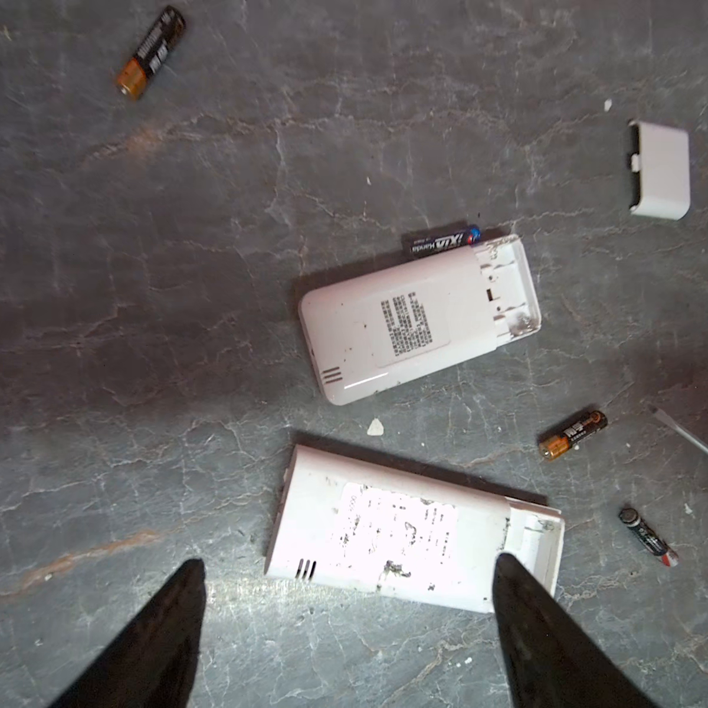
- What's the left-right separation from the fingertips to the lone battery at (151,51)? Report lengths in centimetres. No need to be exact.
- left 9 cm
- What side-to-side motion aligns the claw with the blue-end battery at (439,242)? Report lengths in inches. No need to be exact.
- right 2 in
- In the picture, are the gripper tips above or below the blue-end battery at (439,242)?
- below
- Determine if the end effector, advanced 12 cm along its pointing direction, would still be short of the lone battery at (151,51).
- yep
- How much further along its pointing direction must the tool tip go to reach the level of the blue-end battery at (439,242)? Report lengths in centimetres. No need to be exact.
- 15 cm
